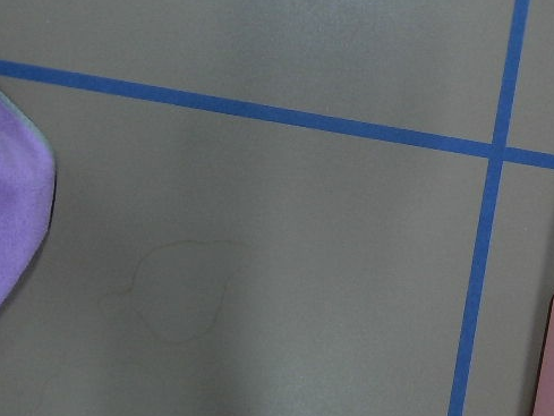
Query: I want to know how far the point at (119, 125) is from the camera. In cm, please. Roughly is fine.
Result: That's 35 cm.
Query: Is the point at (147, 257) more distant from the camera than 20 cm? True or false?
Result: true
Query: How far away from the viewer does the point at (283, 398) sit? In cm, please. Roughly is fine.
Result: The camera is 35 cm from the point at (283, 398).
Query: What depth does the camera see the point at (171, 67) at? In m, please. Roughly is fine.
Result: Roughly 0.36 m.
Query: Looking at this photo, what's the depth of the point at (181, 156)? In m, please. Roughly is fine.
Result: It's about 0.35 m away.
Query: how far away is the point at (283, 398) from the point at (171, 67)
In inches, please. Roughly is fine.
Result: Around 9 in, point to point.
